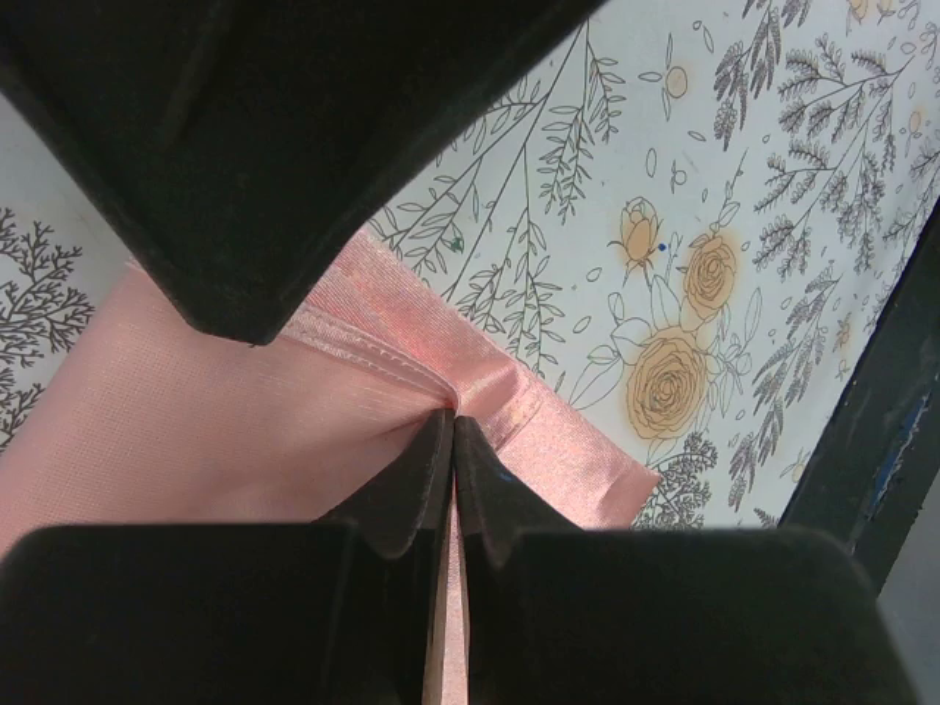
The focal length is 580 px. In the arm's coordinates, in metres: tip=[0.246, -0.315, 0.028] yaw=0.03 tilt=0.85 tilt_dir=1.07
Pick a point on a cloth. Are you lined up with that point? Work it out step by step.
Cloth: pixel (165, 422)
Where the gripper would land if lowered vertically: (437, 419)
Error right in the image ≈ -0.066 m
Error up in the image ≈ 0.011 m
Image right, in the arm's axes = (cos(yaw), sin(yaw)) = (cos(0.03), sin(0.03)) = (1.000, 0.030)
Image up, in the arm's axes = (-sin(yaw), cos(yaw)) = (-0.030, 1.000)
Move = error right × image right + error up × image up = -0.066 × (1.000, 0.030) + 0.011 × (-0.030, 1.000) = (-0.066, 0.009) m
Goal = tip + move = (0.246, -0.315) + (-0.066, 0.009) = (0.180, -0.306) m
Length of the move = √((-0.066)² + 0.009²) = 0.067 m
Lined up (within 0.02 m)? 0.067 ≥ 0.02, so no
